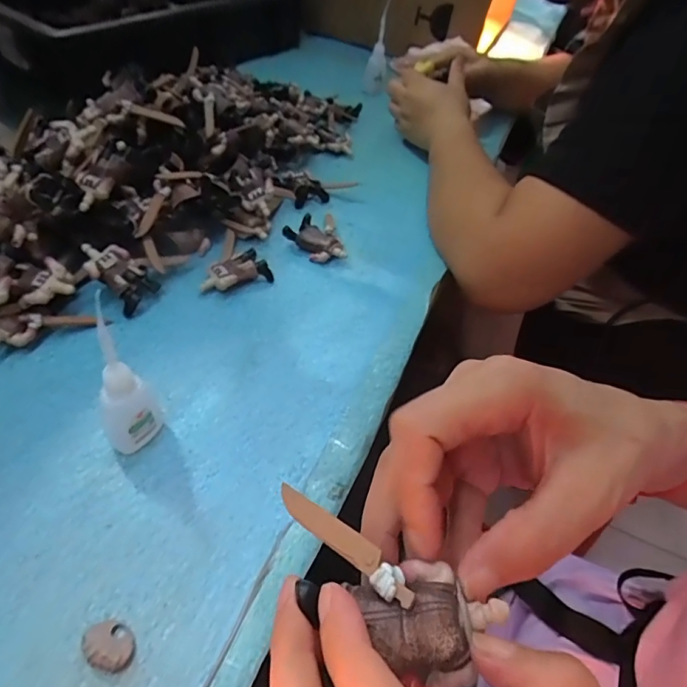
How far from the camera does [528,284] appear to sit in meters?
0.430

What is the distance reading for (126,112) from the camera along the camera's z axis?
413 mm

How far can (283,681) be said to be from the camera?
13.0 cm

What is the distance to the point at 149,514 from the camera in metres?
0.281

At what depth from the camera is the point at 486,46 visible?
0.933 metres

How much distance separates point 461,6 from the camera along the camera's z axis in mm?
718

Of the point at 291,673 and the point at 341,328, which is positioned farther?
the point at 341,328

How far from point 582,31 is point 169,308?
122.3cm

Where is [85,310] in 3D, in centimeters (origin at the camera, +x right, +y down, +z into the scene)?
(-20.3, -2.6, 37.9)

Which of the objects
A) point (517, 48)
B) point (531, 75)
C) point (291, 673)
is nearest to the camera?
point (291, 673)

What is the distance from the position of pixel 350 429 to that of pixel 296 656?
0.201 m

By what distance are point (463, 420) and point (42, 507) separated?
25.1cm

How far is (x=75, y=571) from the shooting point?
0.841 feet

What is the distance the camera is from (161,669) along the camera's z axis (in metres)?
0.234

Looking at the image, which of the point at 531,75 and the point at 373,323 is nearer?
the point at 373,323

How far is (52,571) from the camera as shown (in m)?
0.255

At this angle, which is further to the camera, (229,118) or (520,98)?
(520,98)

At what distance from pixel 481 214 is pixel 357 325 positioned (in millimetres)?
161

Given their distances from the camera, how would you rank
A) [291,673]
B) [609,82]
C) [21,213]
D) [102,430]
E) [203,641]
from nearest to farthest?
[291,673], [203,641], [102,430], [21,213], [609,82]

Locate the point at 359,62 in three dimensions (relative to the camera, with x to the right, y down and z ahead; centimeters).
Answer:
(2.3, -41.5, 70.4)

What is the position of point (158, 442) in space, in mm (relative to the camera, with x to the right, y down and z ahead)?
(-118, 63, 311)

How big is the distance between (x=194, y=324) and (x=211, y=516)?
0.500 ft

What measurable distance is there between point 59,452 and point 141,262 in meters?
0.160
